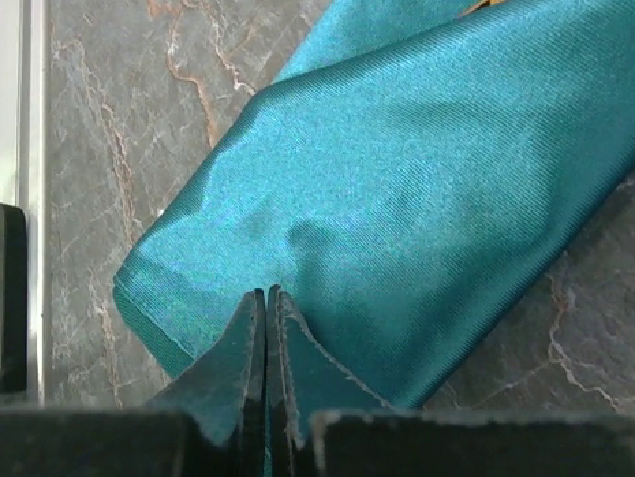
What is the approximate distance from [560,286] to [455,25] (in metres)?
0.060

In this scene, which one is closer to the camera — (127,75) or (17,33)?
(127,75)

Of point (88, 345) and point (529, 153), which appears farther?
point (88, 345)

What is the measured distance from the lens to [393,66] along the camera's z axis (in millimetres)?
136

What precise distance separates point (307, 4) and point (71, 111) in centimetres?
11.9

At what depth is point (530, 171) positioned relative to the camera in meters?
0.123

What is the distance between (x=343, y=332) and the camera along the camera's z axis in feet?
0.464

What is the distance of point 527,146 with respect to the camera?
12.3 centimetres

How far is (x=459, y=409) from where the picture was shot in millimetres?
135

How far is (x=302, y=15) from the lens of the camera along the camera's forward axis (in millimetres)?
183

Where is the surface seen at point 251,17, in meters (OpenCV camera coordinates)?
(-0.022, -0.073, 0.194)

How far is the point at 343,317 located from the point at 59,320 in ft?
0.432

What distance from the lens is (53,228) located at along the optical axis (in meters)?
0.233

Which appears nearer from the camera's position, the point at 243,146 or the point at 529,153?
the point at 529,153

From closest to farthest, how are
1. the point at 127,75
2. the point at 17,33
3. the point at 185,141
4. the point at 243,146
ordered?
the point at 243,146 → the point at 185,141 → the point at 127,75 → the point at 17,33

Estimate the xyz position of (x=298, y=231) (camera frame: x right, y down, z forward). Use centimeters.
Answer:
(-0.5, -0.2, 14.8)

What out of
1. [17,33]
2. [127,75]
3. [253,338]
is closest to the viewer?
[253,338]

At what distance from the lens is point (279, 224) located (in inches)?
5.93

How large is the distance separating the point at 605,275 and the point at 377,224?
4.8cm

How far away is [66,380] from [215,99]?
0.116 metres

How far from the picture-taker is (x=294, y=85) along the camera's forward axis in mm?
150

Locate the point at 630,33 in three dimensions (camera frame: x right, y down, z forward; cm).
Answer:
(5.8, -3.8, 11.4)

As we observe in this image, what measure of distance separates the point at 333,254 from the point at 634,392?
0.068 metres
